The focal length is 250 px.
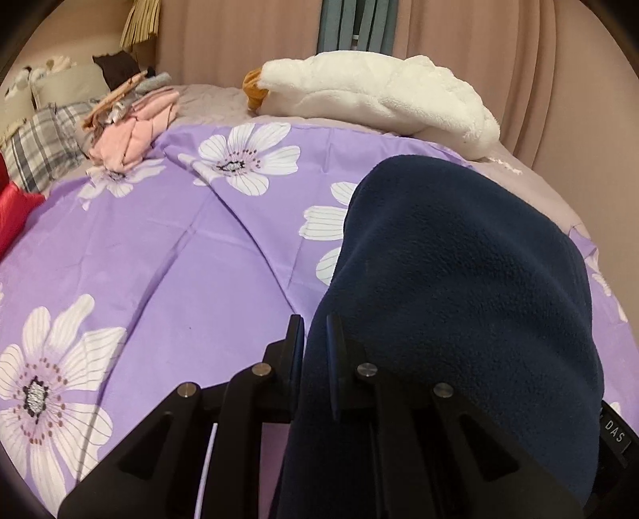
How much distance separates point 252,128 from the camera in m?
0.41

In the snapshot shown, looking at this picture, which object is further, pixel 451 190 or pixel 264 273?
pixel 264 273

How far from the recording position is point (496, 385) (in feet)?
0.21

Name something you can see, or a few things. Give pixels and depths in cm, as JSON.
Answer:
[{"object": "purple flowered sheet", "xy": [180, 255], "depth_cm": 22.1}, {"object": "navy fleece garment", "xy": [459, 287], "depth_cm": 8.9}, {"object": "white plush toy", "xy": [380, 88], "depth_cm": 36.6}]

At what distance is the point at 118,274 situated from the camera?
189mm

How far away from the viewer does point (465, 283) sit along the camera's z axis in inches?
3.51

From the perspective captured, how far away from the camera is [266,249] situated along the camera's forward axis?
0.739 ft

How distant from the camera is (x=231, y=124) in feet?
1.45

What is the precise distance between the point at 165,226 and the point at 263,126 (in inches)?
10.63

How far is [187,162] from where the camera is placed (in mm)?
377

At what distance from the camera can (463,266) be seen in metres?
0.09

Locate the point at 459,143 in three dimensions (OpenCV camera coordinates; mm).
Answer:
(262, -224, 376)

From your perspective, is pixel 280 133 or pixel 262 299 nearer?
pixel 262 299

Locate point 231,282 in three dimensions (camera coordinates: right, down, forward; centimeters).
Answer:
(-7.8, 1.8, 20.3)

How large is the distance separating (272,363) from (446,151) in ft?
1.39

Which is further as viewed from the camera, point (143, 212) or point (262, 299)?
point (143, 212)

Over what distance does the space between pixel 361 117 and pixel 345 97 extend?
0.173 ft

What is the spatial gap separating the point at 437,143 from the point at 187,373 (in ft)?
1.66
